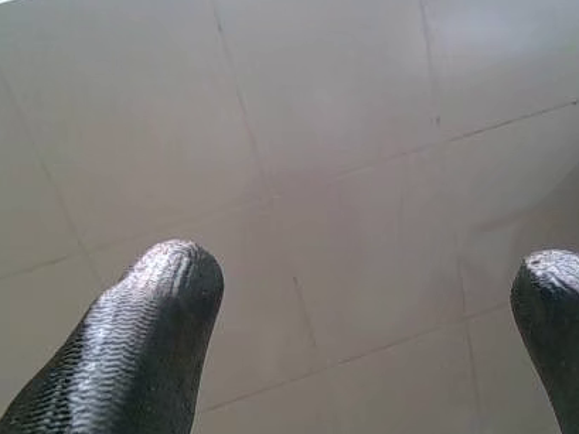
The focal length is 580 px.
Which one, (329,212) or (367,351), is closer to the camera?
(329,212)

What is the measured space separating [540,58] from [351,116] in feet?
0.689

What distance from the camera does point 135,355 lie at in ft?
0.228

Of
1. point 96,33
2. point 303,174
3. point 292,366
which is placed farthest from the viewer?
point 292,366

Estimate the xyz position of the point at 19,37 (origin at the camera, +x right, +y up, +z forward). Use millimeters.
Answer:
(-226, 151, 495)

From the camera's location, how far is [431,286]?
676mm

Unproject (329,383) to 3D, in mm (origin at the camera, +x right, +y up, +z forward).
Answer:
(51, -207, 711)

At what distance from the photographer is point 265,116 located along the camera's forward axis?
557 mm

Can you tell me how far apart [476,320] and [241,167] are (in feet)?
1.189

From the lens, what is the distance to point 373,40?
21.36 inches

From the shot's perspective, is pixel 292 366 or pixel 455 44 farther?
pixel 292 366

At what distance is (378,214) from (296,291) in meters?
0.127

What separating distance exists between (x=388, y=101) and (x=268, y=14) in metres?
0.146

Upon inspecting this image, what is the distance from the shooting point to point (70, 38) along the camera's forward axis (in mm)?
502

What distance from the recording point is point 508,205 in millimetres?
648

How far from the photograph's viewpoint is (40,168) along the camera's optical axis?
21.37 inches

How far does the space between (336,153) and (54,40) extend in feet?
0.905

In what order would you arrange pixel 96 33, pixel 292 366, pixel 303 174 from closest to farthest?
1. pixel 96 33
2. pixel 303 174
3. pixel 292 366

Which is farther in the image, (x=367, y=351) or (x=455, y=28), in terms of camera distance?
(x=367, y=351)

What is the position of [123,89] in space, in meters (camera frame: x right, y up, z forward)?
(-0.147, 0.115, 0.526)

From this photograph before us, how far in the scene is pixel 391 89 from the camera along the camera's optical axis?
56.6 cm

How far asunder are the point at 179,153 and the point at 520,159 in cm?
37.0

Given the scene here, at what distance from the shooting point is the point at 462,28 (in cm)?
55.1
